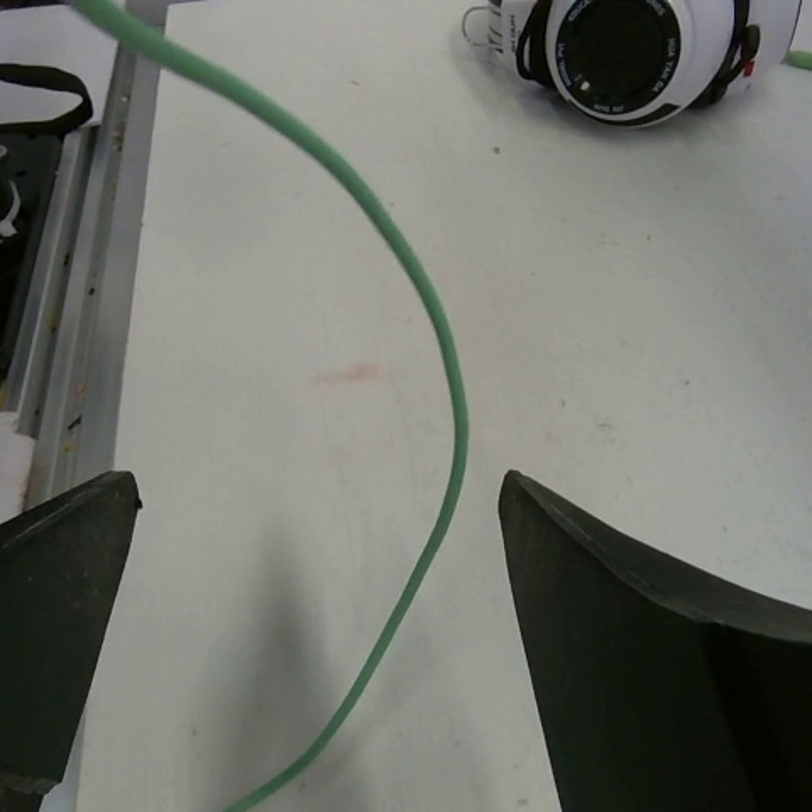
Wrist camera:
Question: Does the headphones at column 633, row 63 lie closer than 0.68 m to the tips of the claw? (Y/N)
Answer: Y.

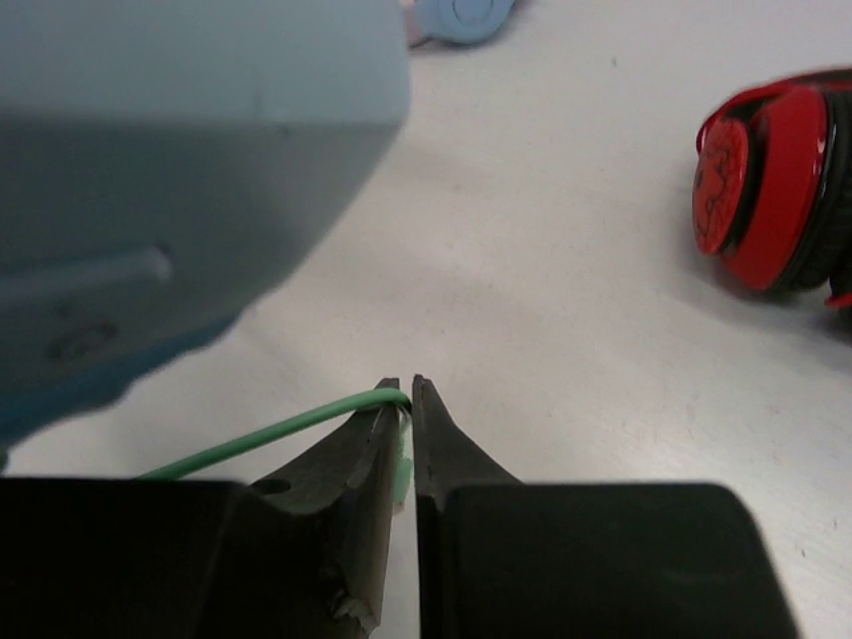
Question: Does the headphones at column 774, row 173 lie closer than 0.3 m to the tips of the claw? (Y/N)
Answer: Y.

